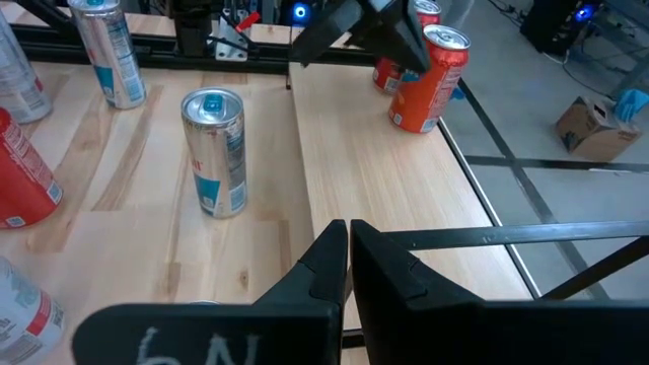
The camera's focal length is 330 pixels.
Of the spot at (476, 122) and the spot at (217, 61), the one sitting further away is the spot at (476, 122).
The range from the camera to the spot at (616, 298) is 1.4 metres.
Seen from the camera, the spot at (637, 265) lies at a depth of 1.5 metres.
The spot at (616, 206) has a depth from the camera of 1.7 metres.
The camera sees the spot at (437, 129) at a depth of 0.5 metres.
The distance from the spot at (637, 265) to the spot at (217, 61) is 1.9 metres.
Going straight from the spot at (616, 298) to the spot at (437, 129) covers 1.5 metres.
